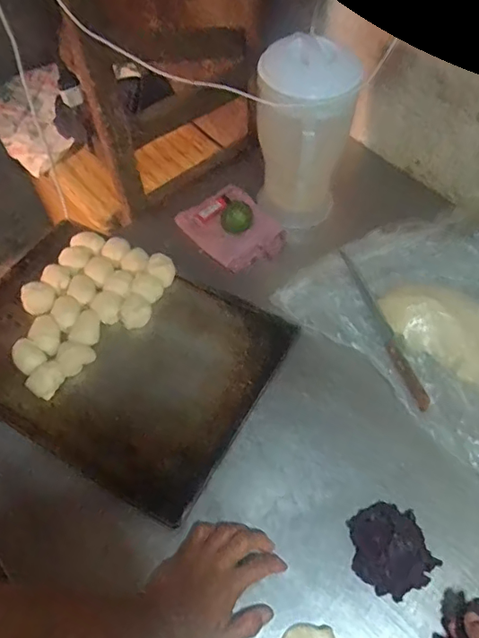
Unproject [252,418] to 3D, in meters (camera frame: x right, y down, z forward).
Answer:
(0.017, 0.135, 0.687)

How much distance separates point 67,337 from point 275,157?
41.5cm

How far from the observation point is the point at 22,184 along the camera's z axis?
192.8 cm

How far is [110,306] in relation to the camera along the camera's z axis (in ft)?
2.54

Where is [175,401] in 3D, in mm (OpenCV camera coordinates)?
(-89, 115, 710)

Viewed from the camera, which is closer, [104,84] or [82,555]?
[82,555]

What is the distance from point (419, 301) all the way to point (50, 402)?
544 millimetres

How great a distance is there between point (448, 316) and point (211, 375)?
1.135 feet

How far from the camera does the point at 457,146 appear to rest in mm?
849

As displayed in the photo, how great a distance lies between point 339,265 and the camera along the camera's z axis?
2.664 feet

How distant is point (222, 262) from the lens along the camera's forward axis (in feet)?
2.63

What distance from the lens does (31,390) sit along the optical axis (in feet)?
2.29

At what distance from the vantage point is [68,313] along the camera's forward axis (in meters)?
0.76

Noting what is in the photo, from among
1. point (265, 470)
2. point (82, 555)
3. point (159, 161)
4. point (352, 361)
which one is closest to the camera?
point (82, 555)

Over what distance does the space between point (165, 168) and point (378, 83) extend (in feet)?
2.50

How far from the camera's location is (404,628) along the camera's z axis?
0.56 metres

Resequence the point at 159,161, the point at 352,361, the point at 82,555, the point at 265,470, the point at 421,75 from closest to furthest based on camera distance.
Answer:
the point at 82,555, the point at 265,470, the point at 352,361, the point at 421,75, the point at 159,161

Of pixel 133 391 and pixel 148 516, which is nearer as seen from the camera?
pixel 148 516

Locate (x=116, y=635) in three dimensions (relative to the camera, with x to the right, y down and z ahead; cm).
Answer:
(-12.4, 31.9, 51.3)

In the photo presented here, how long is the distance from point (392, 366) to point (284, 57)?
1.463 ft

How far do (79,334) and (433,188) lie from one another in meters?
0.68

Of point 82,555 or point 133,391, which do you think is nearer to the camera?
point 82,555

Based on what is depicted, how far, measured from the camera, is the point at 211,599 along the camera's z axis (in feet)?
1.78
